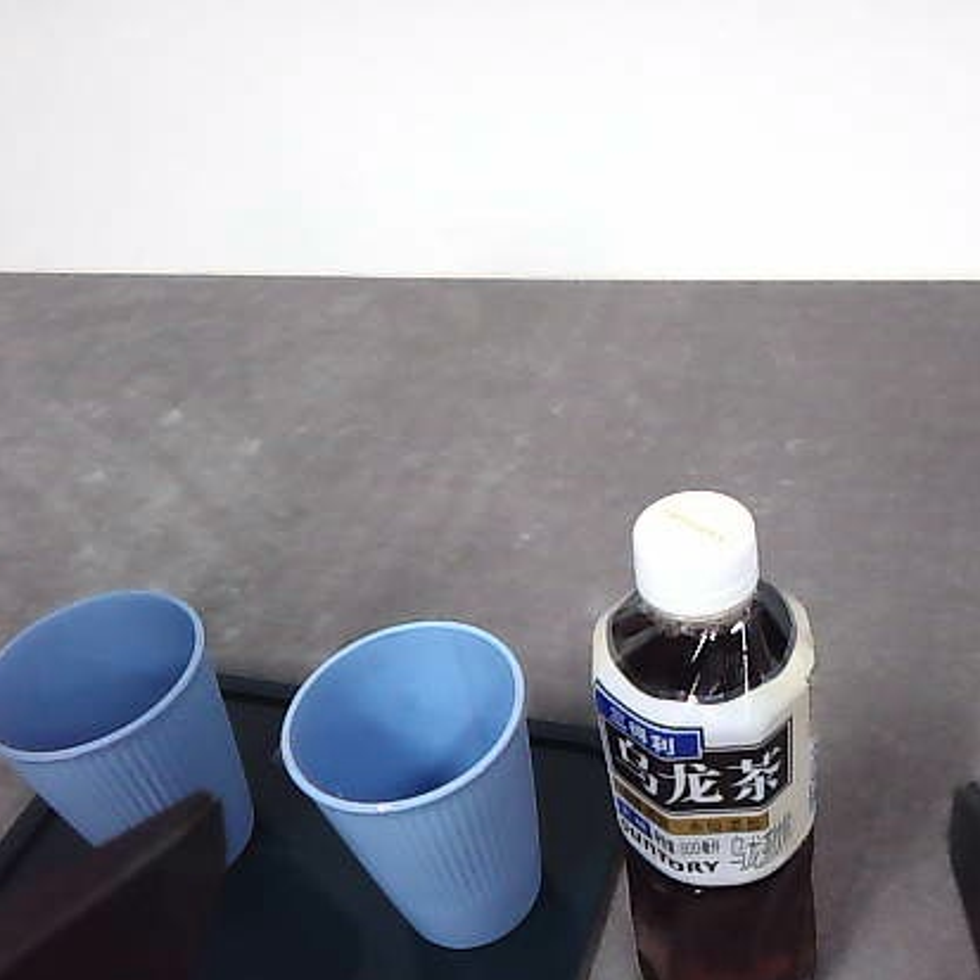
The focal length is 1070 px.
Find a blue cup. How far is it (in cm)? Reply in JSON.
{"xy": [406, 746], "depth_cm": 41.3}
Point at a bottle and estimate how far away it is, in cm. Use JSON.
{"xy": [705, 651], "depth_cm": 26.9}
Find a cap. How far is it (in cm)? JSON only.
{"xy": [696, 535], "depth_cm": 26.3}
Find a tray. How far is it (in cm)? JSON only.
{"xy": [316, 978], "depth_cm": 40.7}
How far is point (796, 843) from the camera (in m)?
0.313
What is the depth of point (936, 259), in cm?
73.4
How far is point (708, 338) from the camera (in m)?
0.724
